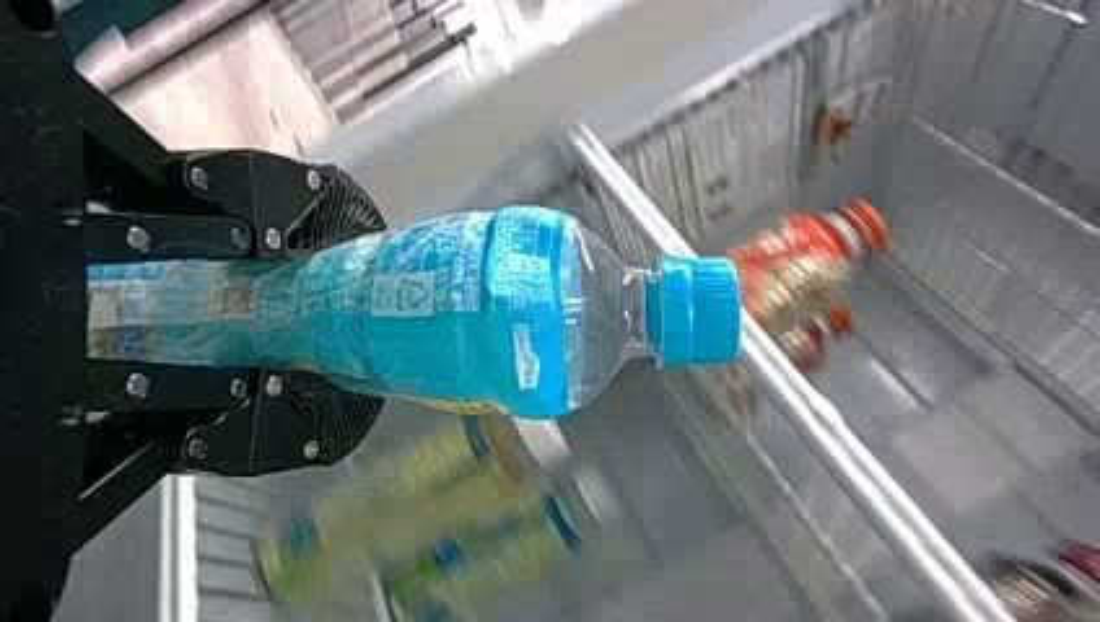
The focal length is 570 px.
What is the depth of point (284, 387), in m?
0.13
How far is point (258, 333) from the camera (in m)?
0.14
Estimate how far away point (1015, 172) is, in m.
0.42
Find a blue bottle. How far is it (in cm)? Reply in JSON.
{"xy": [478, 312], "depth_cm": 10.5}
